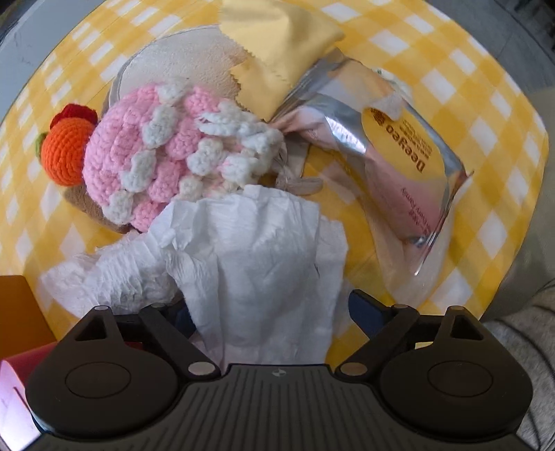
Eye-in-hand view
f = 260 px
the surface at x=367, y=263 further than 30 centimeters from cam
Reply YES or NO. NO.
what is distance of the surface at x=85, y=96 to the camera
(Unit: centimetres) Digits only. 15.2
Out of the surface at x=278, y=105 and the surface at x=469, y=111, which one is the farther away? surface at x=469, y=111
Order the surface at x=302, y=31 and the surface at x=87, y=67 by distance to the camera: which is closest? surface at x=302, y=31
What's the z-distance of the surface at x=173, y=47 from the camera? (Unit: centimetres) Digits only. 11.5
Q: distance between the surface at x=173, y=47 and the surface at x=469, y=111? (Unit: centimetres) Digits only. 20.8
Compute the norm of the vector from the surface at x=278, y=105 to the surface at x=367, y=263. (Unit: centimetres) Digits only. 9.7
